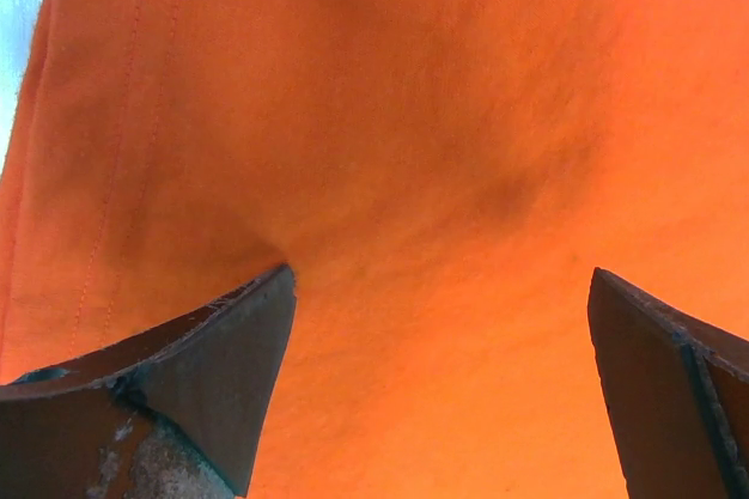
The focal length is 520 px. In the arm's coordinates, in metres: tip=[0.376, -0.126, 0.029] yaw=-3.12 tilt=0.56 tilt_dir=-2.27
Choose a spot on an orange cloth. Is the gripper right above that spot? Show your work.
Orange cloth: at (452, 110)
Going straight down, the gripper lands at: (416, 247)
Offset right in the picture ≈ 0.011 m
Offset up in the picture ≈ 0.044 m
Picture right, in the arm's axes = (cos(yaw), sin(yaw)) = (cos(-3.12), sin(-3.12)) = (-1.000, -0.022)
Picture up, in the arm's axes = (-sin(yaw), cos(yaw)) = (0.022, -1.000)
Move = offset right × picture right + offset up × picture up = 0.011 × (-1.000, -0.022) + 0.044 × (0.022, -1.000) = (-0.010, -0.044) m
New position = tip + move = (0.376, -0.126) + (-0.010, -0.044) = (0.366, -0.170) m
Length of the move = √((-0.010)² + (-0.044)²) = 0.045 m
Lined up (within 0.02 m)? 0.045 ≥ 0.02, so no
